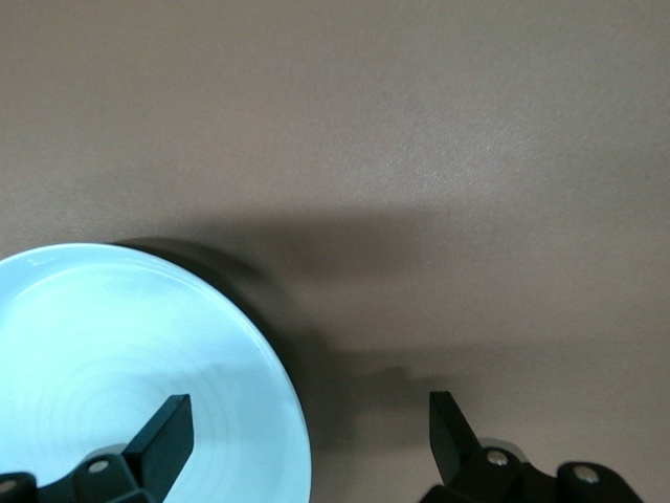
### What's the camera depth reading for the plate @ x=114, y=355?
18.4 centimeters.

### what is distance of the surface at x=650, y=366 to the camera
The camera is 16.7 centimeters from the surface at x=650, y=366.

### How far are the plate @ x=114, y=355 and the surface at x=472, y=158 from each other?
Somewhere around 17.9 centimeters.

